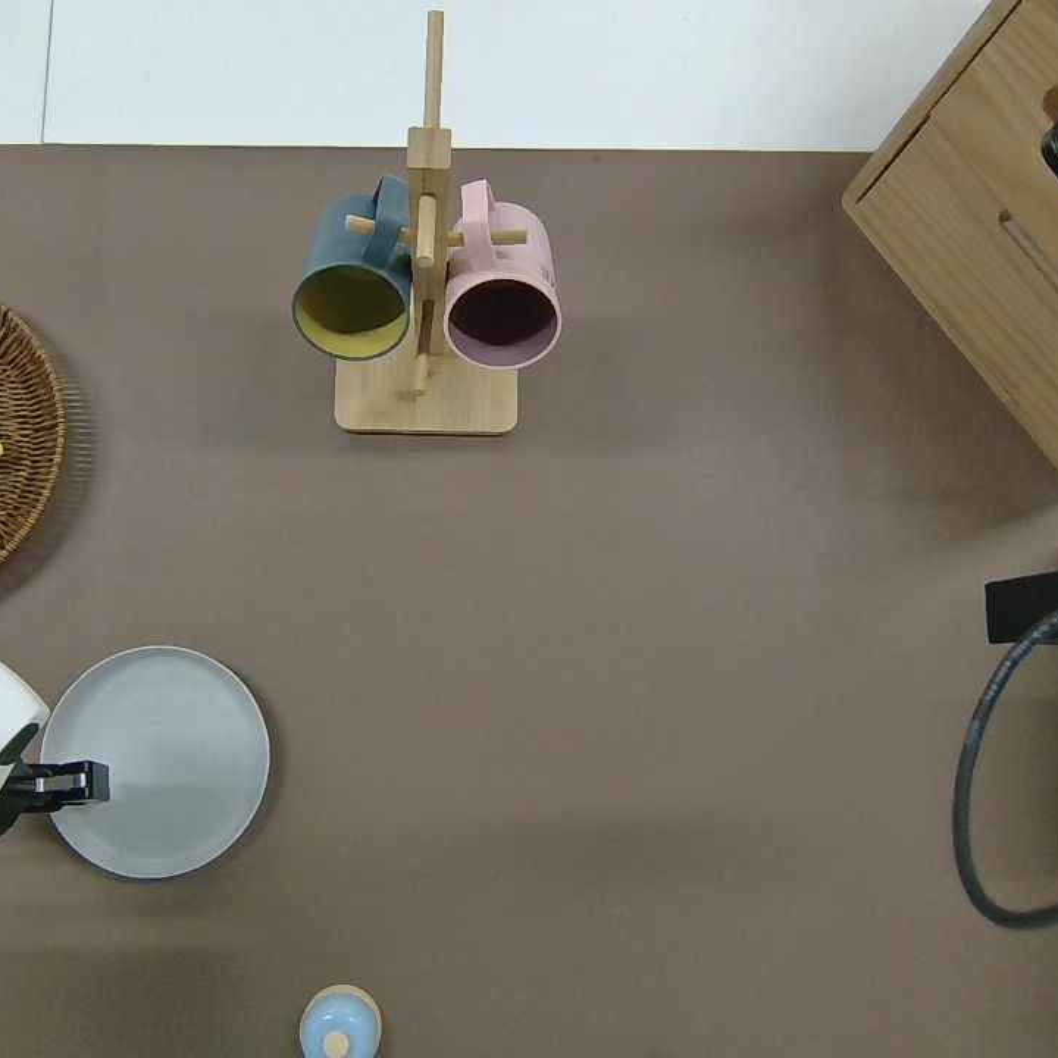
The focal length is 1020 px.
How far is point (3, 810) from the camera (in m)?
0.672
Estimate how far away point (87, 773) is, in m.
0.725
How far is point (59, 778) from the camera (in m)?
0.722
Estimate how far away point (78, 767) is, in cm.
72.3
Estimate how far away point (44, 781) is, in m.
0.720
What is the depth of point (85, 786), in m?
0.723
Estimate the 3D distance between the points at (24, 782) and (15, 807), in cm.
1.7
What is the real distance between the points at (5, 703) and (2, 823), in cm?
9.9
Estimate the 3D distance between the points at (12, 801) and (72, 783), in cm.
4.7
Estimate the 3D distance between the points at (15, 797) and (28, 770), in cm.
2.6
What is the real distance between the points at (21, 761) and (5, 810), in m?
0.038
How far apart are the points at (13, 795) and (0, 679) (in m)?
0.091
